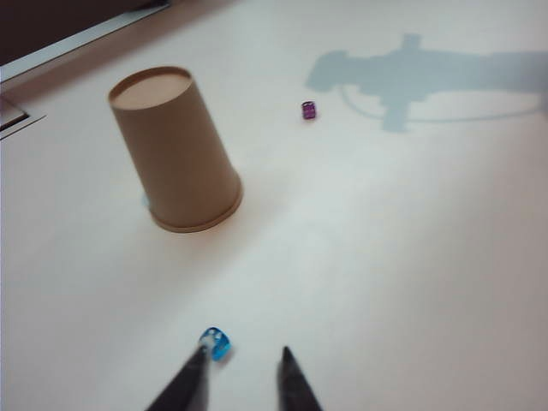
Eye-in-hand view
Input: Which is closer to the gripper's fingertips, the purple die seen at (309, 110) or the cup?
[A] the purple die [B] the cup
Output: B
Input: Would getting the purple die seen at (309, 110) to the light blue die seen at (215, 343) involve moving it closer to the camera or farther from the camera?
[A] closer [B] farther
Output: A
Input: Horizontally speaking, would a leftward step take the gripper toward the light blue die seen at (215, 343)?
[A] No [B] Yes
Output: B
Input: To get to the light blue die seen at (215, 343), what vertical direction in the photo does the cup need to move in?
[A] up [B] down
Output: B
